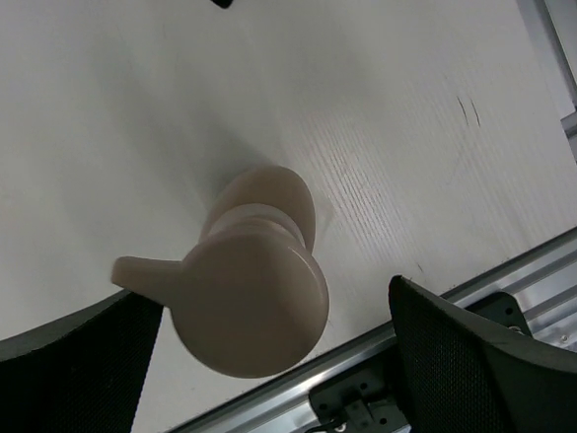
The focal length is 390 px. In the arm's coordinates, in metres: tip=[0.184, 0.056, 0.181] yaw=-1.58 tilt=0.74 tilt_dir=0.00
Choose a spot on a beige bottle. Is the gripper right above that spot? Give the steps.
Beige bottle: at (247, 320)
Going straight down, the gripper lands at: (277, 283)
Gap right in the image ≈ -0.009 m
Gap up in the image ≈ -0.001 m
Image right, in the arm's axes = (cos(yaw), sin(yaw)) = (cos(-1.58), sin(-1.58)) = (-0.009, -1.000)
Image up, in the arm's axes = (-sin(yaw), cos(yaw)) = (1.000, -0.009)
Move = gap right × image right + gap up × image up = -0.009 × (-0.009, -1.000) + (-0.001) × (1.000, -0.009) = (-0.001, 0.009) m
New position = tip + move = (0.184, 0.056) + (-0.001, 0.009) = (0.183, 0.065) m
Length of the move = √((-0.001)² + 0.009²) = 0.009 m
Lined up (within 0.02 m)? 0.009 < 0.02, so yes
